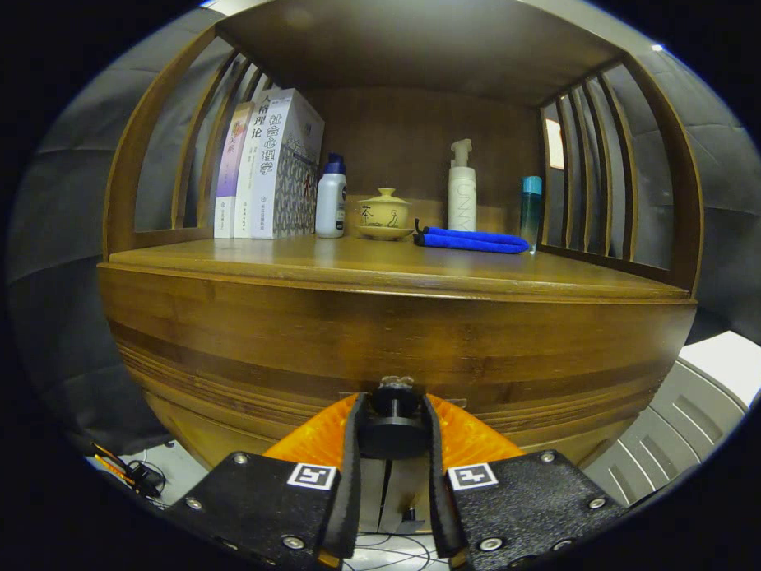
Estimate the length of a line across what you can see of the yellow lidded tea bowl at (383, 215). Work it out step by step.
Real size ~ 6.8 cm
Edges: (359, 214), (409, 214)
Size in the image = 409 - 359 = 50 px
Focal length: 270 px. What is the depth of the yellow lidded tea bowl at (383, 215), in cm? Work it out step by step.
Distance from the camera = focal length * real size / size in the image = 270 * 6.8 / 50 = 36.7 cm
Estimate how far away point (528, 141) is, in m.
0.412
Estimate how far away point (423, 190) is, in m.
0.446
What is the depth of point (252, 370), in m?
0.139
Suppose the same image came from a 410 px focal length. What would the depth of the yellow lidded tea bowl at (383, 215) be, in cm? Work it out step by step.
Distance from the camera = focal length * real size / size in the image = 410 * 6.8 / 50 = 55.8 cm
